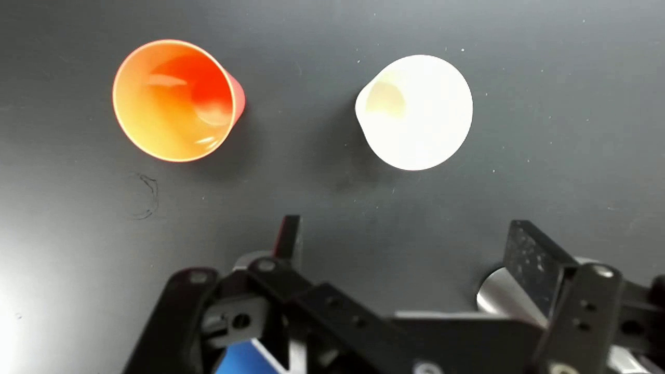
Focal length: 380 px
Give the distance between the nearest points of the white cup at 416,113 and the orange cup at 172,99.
12 cm.

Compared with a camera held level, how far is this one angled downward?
76°.

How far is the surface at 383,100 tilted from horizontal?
2°.

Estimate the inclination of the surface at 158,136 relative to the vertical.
3°.

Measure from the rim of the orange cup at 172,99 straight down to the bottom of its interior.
14 cm.

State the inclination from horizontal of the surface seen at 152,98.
88°.

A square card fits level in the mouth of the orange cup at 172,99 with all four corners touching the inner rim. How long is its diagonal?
8 cm.

